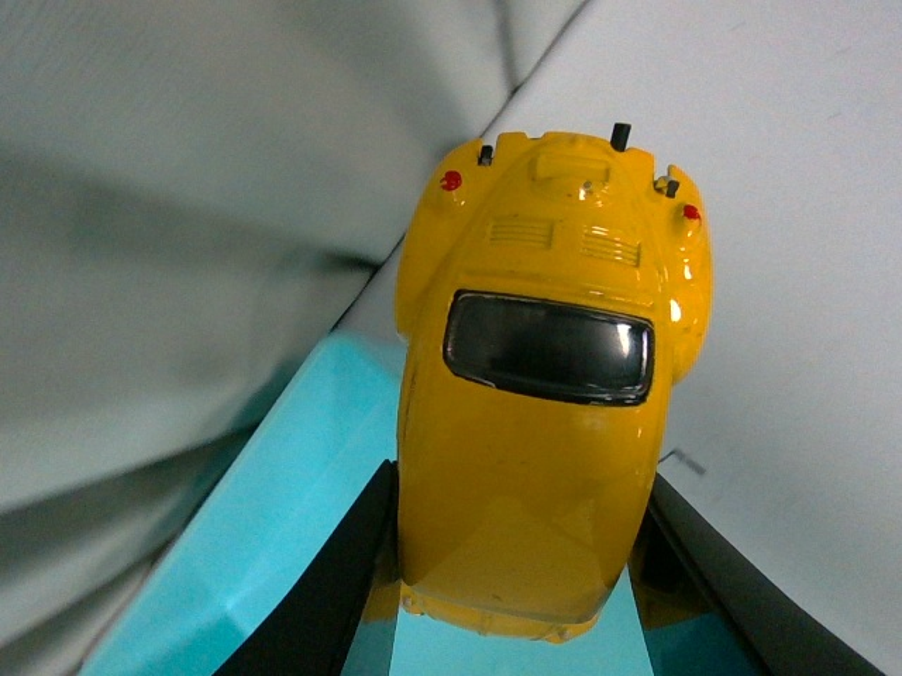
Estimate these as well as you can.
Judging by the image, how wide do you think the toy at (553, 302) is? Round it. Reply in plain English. Width-wise, the toy at (553, 302) comes in at 4 cm.
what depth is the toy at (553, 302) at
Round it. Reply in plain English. The camera is separated from the toy at (553, 302) by 7 cm.
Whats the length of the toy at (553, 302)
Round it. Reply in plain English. The actual length of the toy at (553, 302) is close to 8 cm.
